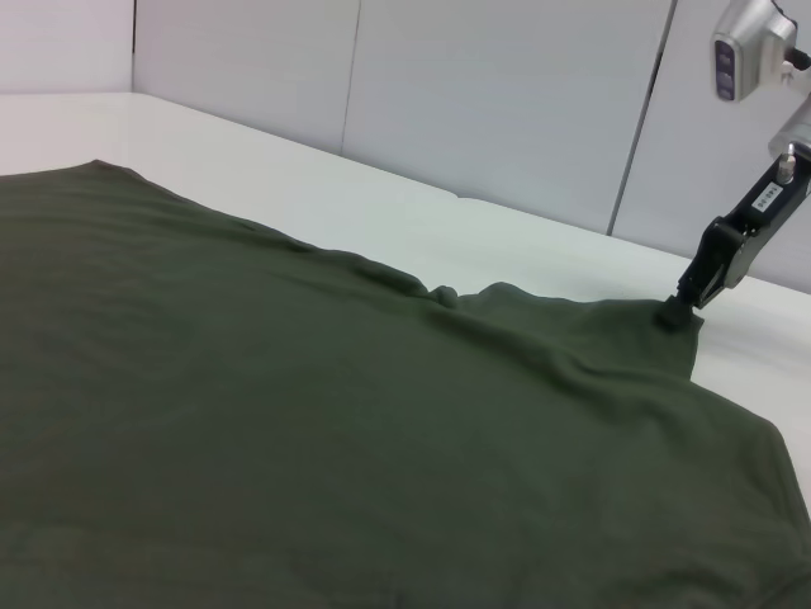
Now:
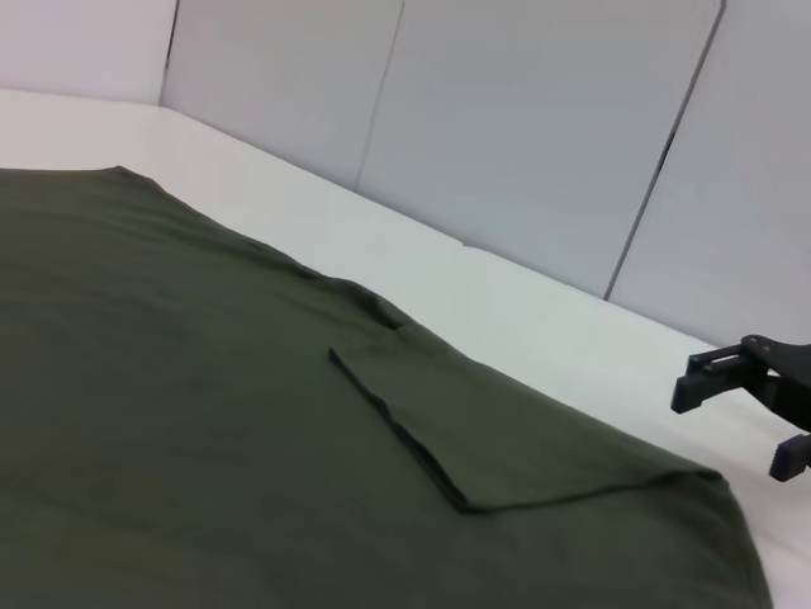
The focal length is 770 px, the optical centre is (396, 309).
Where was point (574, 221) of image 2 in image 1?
[569, 159]
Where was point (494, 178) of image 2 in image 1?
[482, 124]
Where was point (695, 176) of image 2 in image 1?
[688, 98]
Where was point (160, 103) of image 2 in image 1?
[132, 89]
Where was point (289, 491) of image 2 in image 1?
[309, 477]
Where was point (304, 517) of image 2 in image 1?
[327, 502]
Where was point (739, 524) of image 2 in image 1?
[772, 452]
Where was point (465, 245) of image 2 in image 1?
[460, 197]
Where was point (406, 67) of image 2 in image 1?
[377, 20]
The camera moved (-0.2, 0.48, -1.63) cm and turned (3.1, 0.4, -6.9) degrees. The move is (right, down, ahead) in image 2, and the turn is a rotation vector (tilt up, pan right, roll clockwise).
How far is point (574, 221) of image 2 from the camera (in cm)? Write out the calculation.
Match in image 1: (569, 159)
Lens distortion: small
With the camera's turn undone = (569, 159) rotated by (-3.1, -0.4, 6.9) degrees = (576, 223)
Shift in x = 576 - 574 = 2 px, too small to triangulate
Depth by eye ≈ 91.9 cm
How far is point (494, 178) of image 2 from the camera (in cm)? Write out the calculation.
Match in image 1: (482, 124)
Lens distortion: small
With the camera's turn undone = (482, 124) rotated by (-3.1, -0.4, 6.9) degrees = (495, 179)
Shift in x = 495 - 494 = 1 px, too small to triangulate
Depth by eye ≈ 96.6 cm
